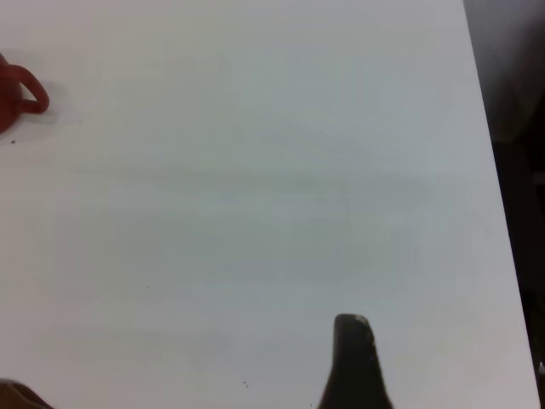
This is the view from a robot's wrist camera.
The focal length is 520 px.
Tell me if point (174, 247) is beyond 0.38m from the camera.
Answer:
Yes
